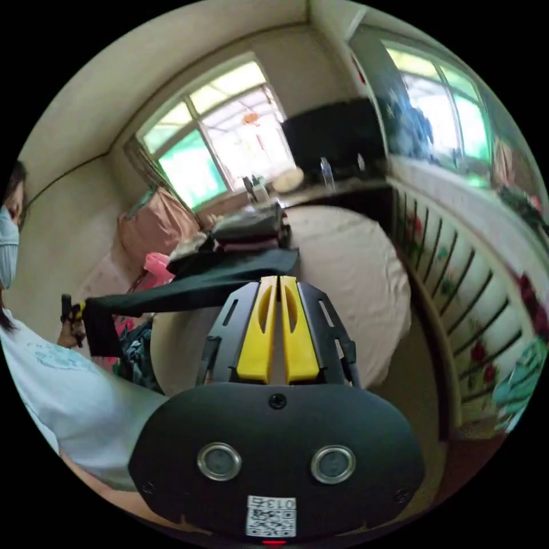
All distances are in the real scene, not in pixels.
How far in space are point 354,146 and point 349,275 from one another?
135.6 centimetres

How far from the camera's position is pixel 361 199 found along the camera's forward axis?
1134mm

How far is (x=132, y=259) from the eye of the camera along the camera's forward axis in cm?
206.9

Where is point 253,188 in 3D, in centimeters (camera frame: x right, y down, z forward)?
(-25.2, -100.6, 164.4)

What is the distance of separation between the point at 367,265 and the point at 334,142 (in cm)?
133.0

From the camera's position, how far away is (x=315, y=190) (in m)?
1.321

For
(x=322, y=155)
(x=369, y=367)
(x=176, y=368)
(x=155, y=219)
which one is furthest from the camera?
(x=155, y=219)

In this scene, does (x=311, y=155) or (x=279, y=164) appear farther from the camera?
(x=279, y=164)

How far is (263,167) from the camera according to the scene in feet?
6.278

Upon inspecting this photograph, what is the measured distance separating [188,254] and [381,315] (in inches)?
40.16

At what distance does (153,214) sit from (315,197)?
2.045 metres

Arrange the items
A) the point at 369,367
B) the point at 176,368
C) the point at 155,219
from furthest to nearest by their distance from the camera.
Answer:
1. the point at 155,219
2. the point at 176,368
3. the point at 369,367

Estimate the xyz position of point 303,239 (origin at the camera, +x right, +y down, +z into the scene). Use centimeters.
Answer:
(15.5, -21.0, 87.0)

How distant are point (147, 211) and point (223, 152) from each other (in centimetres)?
132.5

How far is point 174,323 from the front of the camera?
2.482 ft

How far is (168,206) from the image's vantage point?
183.5cm

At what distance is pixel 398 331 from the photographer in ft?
1.220

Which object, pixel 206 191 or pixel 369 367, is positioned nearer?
pixel 369 367

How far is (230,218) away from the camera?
85.5 cm

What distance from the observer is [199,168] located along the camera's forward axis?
185.6 centimetres

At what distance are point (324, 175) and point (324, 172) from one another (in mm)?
28

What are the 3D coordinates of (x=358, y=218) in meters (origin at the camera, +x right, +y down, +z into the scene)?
(0.487, -0.349, 0.844)

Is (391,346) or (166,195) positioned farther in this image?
(166,195)
